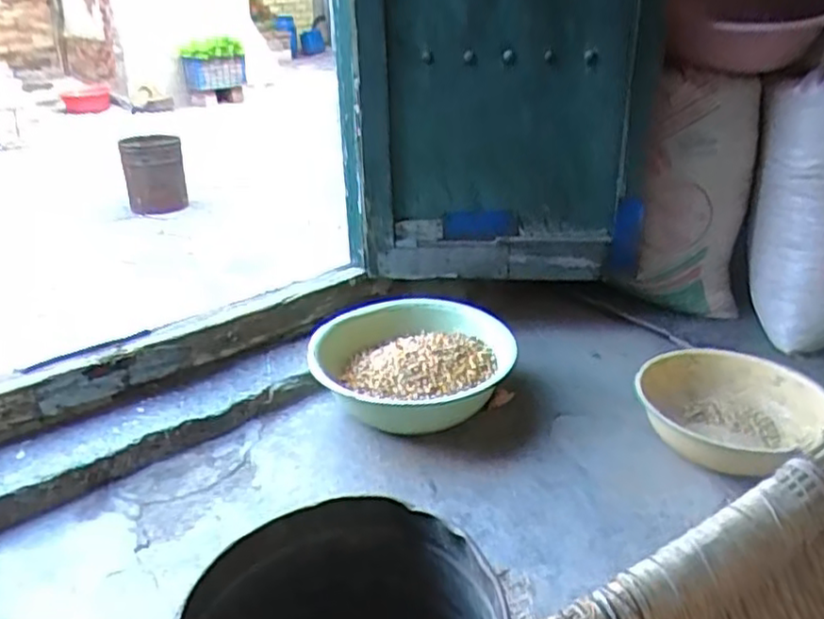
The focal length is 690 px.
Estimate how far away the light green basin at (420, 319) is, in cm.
120.4
